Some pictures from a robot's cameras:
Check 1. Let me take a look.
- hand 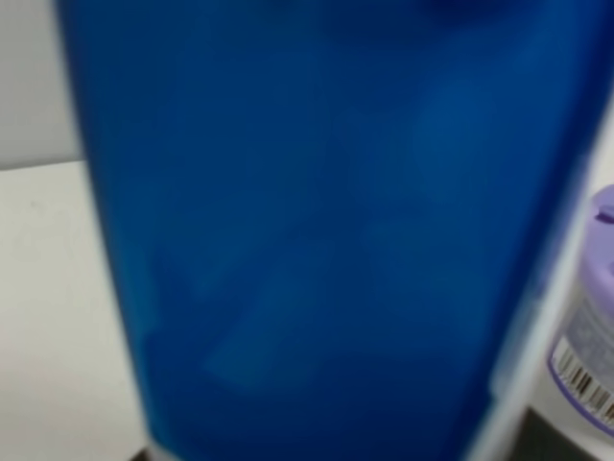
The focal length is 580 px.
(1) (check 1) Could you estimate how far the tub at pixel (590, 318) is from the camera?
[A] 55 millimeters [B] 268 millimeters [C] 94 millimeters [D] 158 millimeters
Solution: [D] 158 millimeters
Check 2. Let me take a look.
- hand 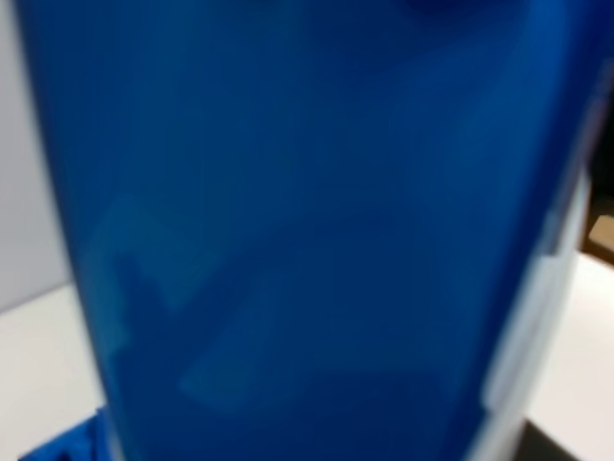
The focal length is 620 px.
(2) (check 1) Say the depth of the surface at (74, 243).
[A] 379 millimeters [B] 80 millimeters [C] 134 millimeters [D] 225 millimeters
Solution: [D] 225 millimeters
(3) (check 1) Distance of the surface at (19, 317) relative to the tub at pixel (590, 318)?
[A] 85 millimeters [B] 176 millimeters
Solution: [B] 176 millimeters
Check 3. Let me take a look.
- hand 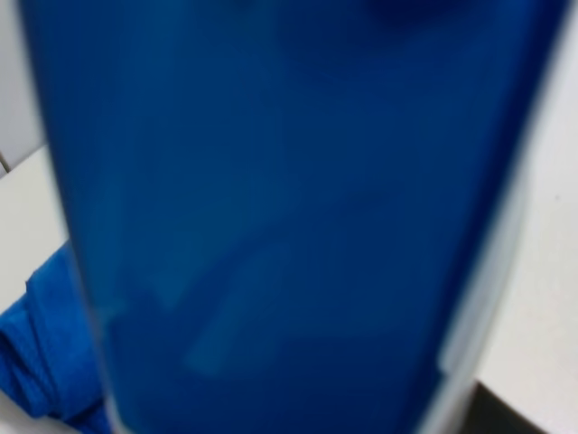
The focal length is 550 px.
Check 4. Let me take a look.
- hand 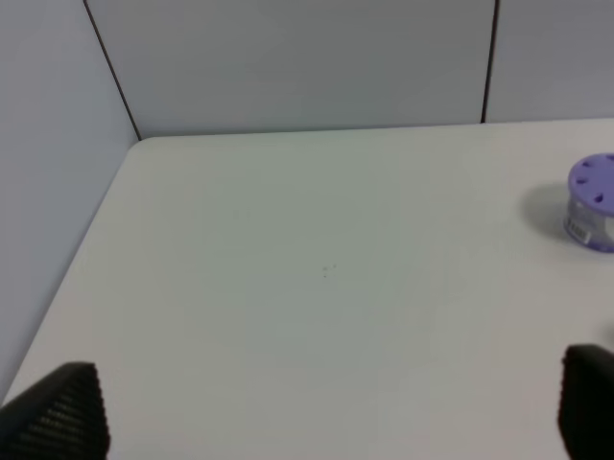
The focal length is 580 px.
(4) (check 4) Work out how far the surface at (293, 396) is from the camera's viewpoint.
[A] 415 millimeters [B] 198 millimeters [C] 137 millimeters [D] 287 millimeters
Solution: [A] 415 millimeters
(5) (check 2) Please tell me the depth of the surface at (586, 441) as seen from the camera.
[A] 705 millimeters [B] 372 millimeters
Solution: [B] 372 millimeters
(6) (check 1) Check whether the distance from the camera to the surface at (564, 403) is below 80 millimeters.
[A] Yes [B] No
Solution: [B] No
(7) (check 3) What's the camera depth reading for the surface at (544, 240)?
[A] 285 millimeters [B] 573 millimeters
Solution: [A] 285 millimeters
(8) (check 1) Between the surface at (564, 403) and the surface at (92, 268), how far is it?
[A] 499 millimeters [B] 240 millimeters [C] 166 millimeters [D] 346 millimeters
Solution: [C] 166 millimeters
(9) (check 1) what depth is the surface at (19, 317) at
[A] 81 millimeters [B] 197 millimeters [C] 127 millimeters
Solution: [B] 197 millimeters
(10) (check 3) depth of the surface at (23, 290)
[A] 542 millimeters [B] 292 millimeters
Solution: [B] 292 millimeters
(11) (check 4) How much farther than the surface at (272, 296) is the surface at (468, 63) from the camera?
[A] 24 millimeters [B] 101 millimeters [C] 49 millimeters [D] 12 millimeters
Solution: [B] 101 millimeters
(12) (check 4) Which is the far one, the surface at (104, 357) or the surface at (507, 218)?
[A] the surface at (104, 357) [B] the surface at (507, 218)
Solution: [B] the surface at (507, 218)
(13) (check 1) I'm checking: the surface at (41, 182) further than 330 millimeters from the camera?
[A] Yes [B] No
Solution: [B] No
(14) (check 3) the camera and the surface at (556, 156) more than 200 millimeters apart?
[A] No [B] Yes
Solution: [B] Yes
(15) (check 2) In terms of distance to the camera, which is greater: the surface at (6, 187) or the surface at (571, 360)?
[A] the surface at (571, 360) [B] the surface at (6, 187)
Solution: [A] the surface at (571, 360)
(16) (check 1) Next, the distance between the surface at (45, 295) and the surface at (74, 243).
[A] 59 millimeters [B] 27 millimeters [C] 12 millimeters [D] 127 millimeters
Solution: [B] 27 millimeters
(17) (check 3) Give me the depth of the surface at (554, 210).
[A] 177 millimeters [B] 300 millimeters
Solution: [B] 300 millimeters
